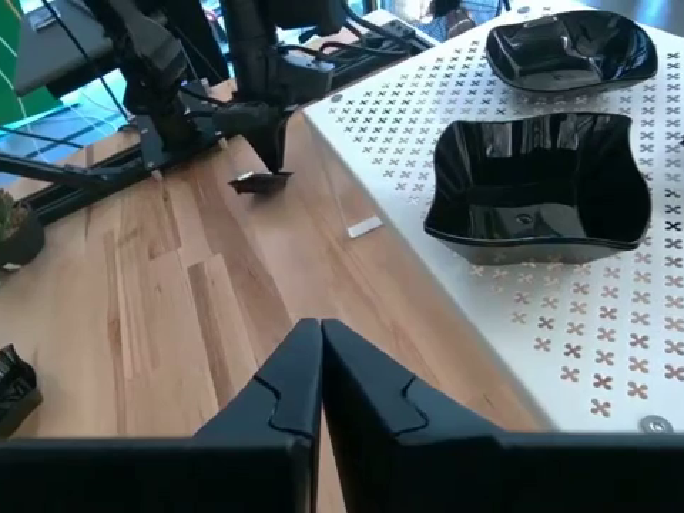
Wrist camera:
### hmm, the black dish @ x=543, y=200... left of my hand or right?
right

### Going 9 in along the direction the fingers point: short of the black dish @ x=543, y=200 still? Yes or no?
no

